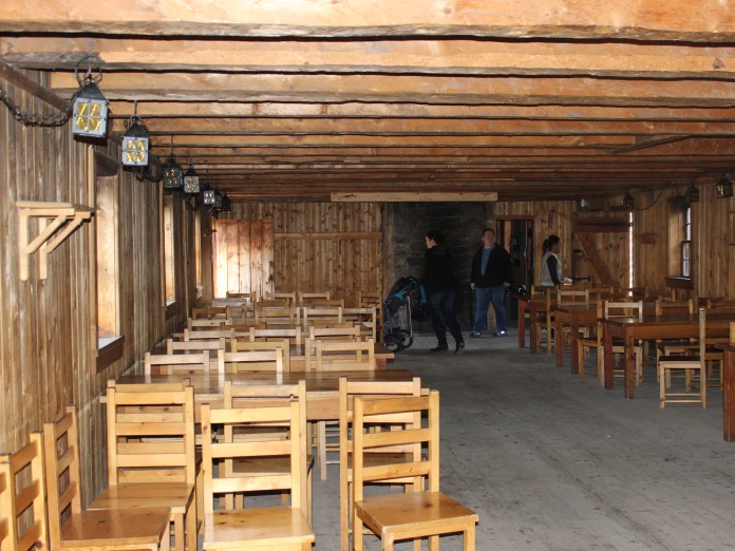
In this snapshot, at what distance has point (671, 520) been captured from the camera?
551 cm

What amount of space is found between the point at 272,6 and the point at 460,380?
26.0ft

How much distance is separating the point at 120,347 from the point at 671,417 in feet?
16.7

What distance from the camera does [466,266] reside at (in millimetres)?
17350

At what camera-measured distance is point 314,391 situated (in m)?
5.74

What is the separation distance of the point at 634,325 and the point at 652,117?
345cm

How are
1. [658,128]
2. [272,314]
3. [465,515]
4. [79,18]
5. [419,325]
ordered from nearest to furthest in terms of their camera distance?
[79,18] < [465,515] < [658,128] < [272,314] < [419,325]

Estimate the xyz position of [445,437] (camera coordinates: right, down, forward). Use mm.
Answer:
(667, 1391, 7866)

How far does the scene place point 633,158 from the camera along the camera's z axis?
361 inches

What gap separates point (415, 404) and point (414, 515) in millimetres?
603

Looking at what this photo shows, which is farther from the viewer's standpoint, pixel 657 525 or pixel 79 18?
pixel 657 525

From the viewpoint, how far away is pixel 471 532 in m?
4.20

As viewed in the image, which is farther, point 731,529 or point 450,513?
point 731,529

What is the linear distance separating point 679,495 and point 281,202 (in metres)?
11.7

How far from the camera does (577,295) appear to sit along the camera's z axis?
1278 cm

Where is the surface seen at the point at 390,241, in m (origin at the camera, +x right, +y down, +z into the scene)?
(0.43, -0.64, 17.23)

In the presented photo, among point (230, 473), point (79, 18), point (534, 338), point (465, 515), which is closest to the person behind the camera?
point (79, 18)

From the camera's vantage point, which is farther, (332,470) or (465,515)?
(332,470)

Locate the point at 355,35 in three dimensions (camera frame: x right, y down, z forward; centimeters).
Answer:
(-5, -96, 367)

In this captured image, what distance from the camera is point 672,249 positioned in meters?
14.4

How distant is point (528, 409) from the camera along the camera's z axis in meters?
9.16

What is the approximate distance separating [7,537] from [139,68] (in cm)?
225

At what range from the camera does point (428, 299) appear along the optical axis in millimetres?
13606
